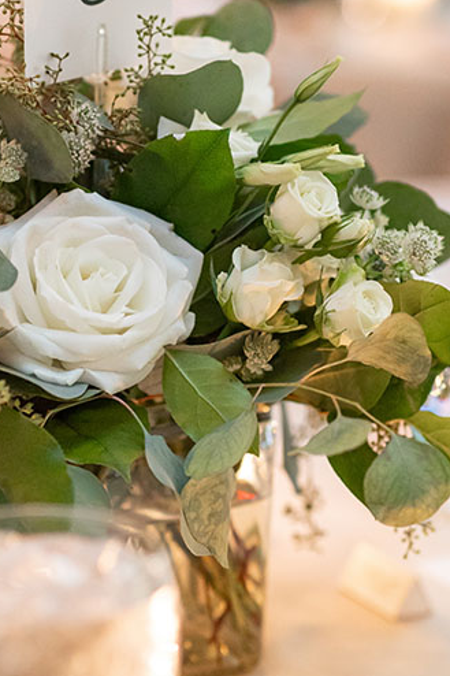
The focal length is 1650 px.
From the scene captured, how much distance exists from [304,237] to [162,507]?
0.63 feet

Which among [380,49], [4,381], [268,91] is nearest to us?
[4,381]

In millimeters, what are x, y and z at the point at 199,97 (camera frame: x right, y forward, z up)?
(-15, 955, 139)

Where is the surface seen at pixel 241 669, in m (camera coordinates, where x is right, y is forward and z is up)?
(0.01, 1.03, -0.21)

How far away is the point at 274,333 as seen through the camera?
0.94 metres

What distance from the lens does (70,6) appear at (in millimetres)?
998

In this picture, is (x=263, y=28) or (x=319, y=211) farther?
(x=263, y=28)

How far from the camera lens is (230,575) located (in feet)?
3.33

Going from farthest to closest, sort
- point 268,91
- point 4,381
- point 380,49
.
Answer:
1. point 380,49
2. point 268,91
3. point 4,381

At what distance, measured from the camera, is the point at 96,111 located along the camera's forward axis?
928mm

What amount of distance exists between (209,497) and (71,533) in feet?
0.75

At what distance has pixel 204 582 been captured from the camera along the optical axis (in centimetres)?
100

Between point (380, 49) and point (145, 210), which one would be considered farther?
point (380, 49)

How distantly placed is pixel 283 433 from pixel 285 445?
16 mm

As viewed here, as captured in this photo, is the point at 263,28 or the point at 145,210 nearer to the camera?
the point at 145,210

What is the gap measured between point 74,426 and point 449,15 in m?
3.53

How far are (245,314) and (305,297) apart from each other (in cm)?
5

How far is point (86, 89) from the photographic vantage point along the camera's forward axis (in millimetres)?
1001

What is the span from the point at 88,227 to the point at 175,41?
20 centimetres

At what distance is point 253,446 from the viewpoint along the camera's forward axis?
93 centimetres

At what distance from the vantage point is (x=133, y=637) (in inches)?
23.5

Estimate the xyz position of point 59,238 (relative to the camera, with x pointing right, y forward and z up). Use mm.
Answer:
(-88, 872, 53)

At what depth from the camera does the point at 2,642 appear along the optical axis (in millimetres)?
585
